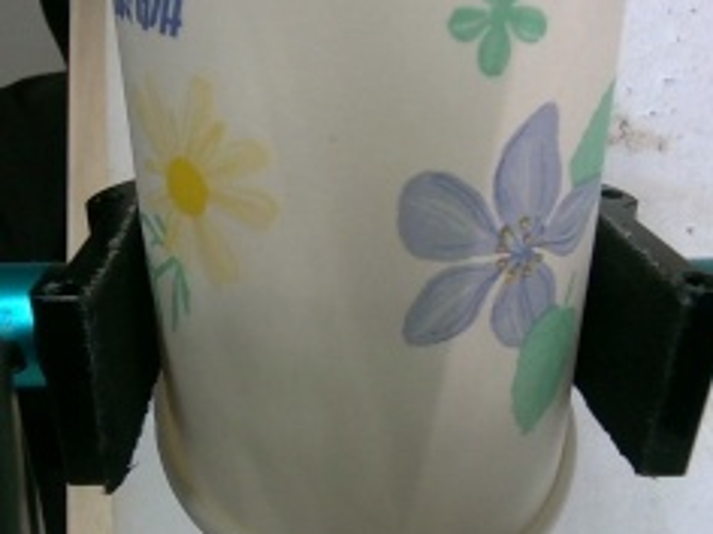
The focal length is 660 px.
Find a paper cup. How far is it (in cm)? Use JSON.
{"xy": [358, 245], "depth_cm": 7.2}
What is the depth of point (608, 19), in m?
0.07
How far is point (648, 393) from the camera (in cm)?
8.0
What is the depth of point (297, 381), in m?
0.08
